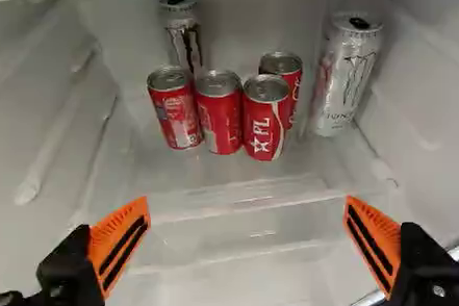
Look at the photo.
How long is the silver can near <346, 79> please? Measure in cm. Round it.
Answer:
16 cm
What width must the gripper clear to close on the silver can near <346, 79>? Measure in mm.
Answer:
58 mm
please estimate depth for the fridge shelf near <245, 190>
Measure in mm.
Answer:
514 mm
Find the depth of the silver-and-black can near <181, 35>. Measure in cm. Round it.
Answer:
34 cm
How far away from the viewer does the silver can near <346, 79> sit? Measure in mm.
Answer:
296 mm
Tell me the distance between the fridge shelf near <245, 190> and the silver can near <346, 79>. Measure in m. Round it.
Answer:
0.30 m
